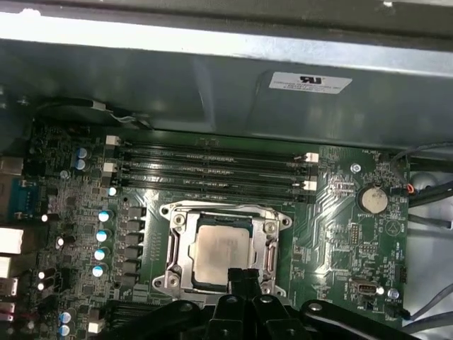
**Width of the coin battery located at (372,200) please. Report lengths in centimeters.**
2.3 cm

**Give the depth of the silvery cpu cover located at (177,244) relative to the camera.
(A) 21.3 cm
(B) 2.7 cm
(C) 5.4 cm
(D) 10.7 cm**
(A)

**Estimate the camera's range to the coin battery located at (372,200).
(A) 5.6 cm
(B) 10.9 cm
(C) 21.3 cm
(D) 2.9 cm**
(C)

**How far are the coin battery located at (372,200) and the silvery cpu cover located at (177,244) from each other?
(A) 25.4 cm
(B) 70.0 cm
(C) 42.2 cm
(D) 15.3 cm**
(D)

